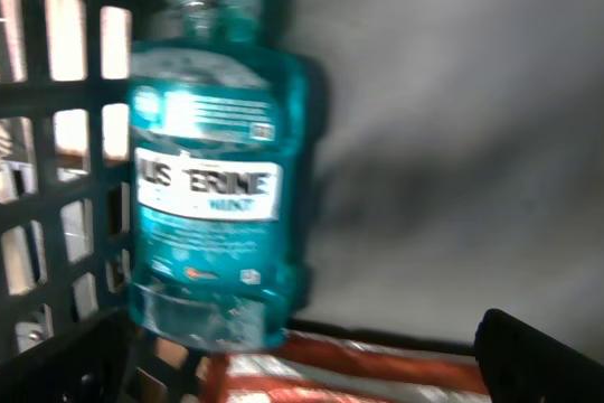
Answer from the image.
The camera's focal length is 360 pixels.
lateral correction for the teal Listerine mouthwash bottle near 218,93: left
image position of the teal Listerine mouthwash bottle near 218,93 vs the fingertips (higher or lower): higher
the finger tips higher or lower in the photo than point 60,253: lower
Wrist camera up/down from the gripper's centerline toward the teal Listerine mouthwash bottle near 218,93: up
